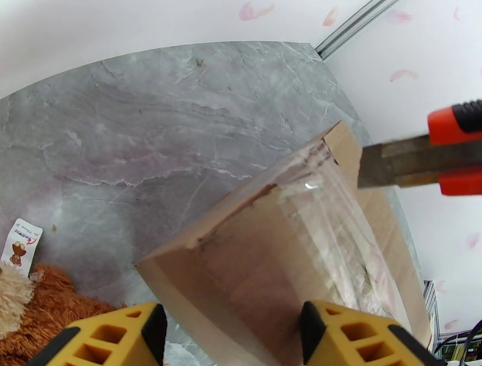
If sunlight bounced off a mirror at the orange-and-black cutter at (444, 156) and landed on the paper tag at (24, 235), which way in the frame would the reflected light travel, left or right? left
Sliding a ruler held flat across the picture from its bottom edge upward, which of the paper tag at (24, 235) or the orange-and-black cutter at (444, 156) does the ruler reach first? the paper tag
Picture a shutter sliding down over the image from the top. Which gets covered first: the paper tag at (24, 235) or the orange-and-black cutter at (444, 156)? the orange-and-black cutter
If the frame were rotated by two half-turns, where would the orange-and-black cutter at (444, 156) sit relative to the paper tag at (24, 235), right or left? right
